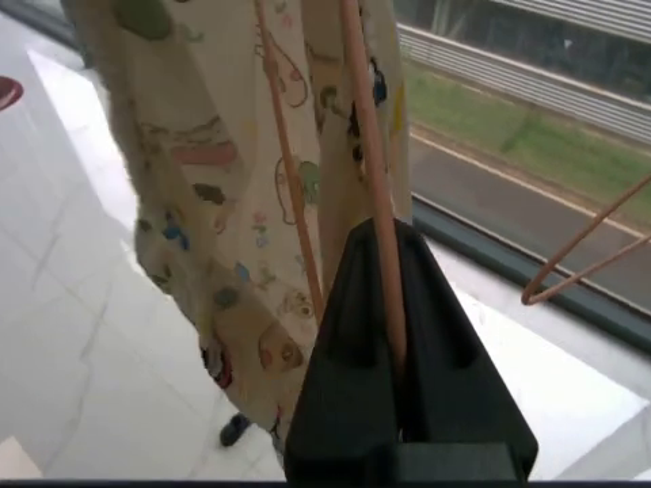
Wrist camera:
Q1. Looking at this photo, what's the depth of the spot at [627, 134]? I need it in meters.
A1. I'd estimate 1.032 meters.

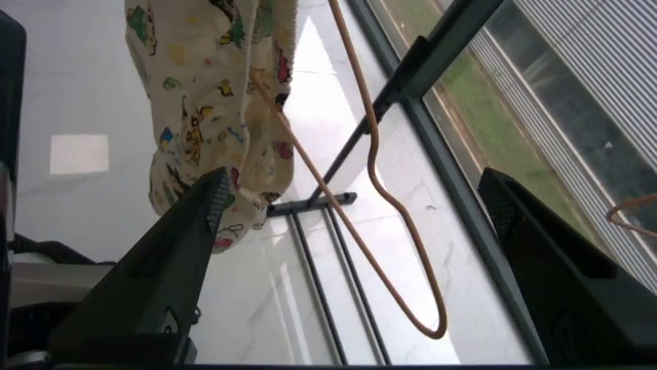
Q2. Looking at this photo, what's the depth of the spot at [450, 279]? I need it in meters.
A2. I'd estimate 1.339 meters.

